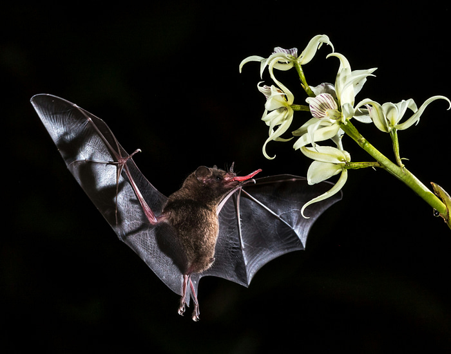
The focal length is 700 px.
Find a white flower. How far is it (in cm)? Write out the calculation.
Location: (333, 105)
Edges: (298, 148), (356, 71)
Size in pixels = √((356 − 298)² + (148 − 71)²) = 96 px
True size ≈ 5.3 cm
Distance = focal length × true size ÷ size in pixels = 700 × 5.3 ÷ 96 = 38.6 cm
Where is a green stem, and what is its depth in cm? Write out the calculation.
Location: (395, 169)
Edges: (342, 124), (445, 212)
Size in pixels = √((445 − 342)² + (212 − 124)²) = 135 px
True size ≈ 7.3 cm
Distance = focal length × true size ÷ size in pixels = 700 × 7.3 ÷ 135 = 37.9 cm
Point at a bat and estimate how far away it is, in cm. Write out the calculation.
Location: (191, 212)
Edges: (31, 102), (301, 248)
Size in pixels = √((301 − 31)² + (248 − 102)²) = 307 px
True size ≈ 20.4 cm
Distance = focal length × true size ÷ size in pixels = 700 × 20.4 ÷ 307 = 46.5 cm
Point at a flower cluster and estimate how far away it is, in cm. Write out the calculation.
Location: (328, 112)
Edges: (239, 65), (398, 150)
Size in pixels = √((398 − 239)² + (150 − 65)²) = 180 px
True size ≈ 9.9 cm
Distance = focal length × true size ÷ size in pixels = 700 × 9.9 ÷ 180 = 38.5 cm
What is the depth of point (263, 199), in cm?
50.9
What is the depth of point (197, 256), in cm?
45.9
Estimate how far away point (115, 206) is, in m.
0.466
